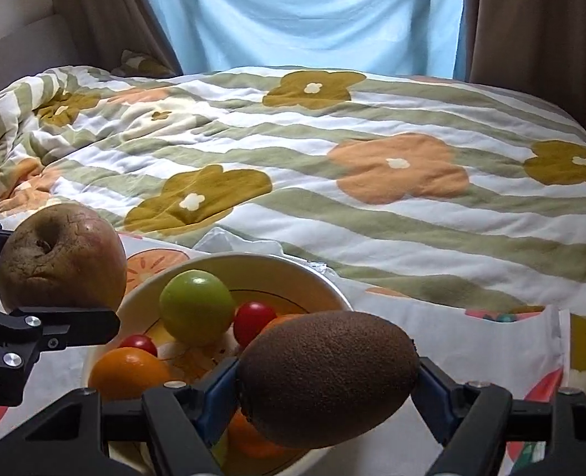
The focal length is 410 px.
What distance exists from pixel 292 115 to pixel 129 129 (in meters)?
0.491

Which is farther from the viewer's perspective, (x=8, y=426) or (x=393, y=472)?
(x=8, y=426)

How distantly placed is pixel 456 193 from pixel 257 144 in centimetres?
46.2

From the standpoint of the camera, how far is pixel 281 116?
3.524ft

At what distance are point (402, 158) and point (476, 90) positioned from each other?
1.463 feet

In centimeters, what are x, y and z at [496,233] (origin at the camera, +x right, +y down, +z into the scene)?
(34.0, -1.1, 63.5)

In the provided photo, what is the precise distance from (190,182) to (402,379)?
829 millimetres

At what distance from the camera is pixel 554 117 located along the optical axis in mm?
969

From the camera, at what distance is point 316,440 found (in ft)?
0.367

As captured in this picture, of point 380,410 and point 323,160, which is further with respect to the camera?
point 323,160

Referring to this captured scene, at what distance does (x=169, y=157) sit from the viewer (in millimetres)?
997

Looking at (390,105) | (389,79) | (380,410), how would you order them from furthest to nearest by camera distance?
(389,79) > (390,105) > (380,410)

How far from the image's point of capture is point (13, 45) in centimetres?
128.2

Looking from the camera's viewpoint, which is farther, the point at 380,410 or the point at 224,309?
the point at 224,309

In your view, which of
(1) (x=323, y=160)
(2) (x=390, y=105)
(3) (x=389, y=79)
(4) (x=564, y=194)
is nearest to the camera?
(4) (x=564, y=194)

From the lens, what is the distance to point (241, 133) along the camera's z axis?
1040 mm

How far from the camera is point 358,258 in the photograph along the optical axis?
0.638m

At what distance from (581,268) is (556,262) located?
43mm

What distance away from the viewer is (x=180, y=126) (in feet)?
3.627

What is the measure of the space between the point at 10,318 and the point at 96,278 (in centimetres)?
5.0

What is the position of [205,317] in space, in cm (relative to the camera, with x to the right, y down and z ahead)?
(-6.2, 5.5, 28.3)

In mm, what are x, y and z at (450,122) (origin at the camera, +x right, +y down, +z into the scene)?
(378, -285, 929)

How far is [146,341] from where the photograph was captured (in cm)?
28.9
